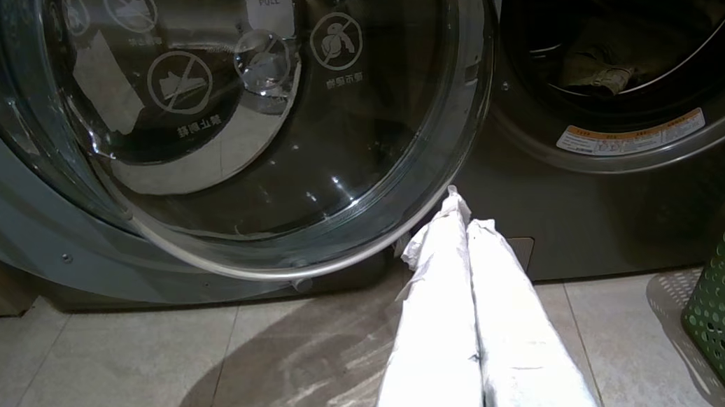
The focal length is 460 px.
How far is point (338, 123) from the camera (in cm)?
66.9
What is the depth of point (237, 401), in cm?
80.4
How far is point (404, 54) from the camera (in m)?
0.62
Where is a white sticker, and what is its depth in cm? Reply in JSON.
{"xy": [582, 141], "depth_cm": 70.3}
